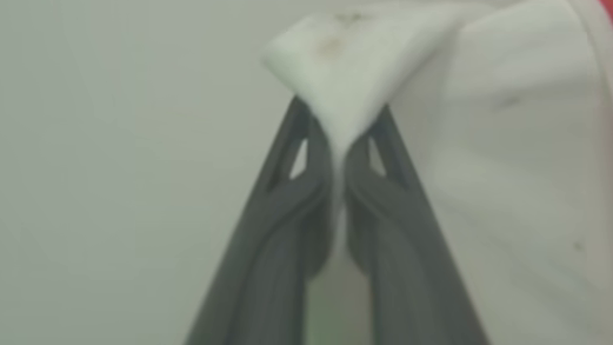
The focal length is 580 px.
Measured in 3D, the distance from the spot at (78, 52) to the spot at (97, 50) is one centimetre.
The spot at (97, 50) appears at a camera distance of twenty-six centimetres.
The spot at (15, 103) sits twenty-eight centimetres from the camera.
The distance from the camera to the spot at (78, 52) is twenty-seven centimetres.
